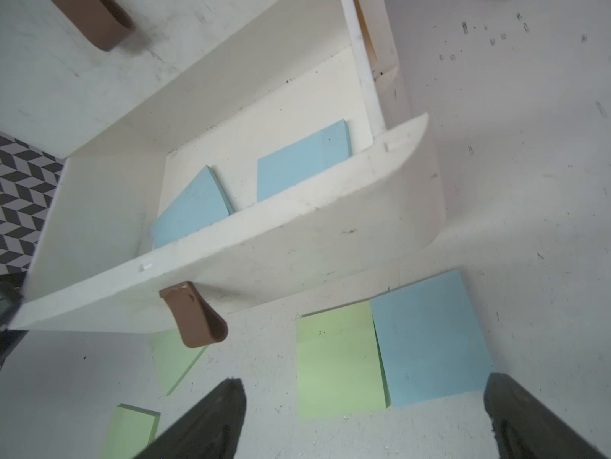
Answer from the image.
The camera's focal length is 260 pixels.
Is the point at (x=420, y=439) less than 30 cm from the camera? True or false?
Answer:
true
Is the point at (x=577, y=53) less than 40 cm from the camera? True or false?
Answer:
true
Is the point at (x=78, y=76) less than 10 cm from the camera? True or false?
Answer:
false
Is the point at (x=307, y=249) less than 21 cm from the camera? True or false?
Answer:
true
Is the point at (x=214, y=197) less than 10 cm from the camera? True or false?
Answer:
false
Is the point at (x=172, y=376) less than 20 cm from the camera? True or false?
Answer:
false
